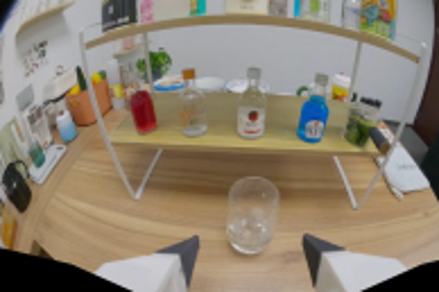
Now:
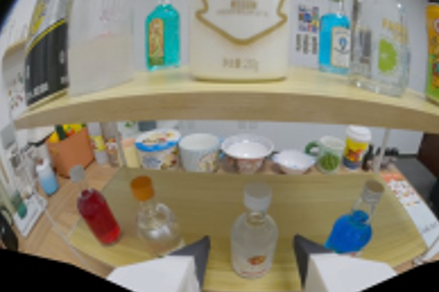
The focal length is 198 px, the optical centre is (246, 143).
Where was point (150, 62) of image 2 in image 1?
[191, 11]
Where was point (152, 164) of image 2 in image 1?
hidden
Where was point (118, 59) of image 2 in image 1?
[185, 5]
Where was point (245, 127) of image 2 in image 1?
hidden
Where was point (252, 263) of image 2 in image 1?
[250, 119]
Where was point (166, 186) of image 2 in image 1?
hidden
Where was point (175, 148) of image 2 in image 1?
hidden
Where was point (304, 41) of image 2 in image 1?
hidden
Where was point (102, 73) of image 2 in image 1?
[178, 10]
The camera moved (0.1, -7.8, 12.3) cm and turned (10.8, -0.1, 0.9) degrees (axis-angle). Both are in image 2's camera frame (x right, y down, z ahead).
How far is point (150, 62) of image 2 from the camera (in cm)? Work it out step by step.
Match in image 1: (191, 11)
Lens distortion: too large to triangulate
Depth: about 17.7 cm
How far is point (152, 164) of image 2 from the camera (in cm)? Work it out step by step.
Match in image 1: hidden, so can't triangulate
Depth: about 52.8 cm
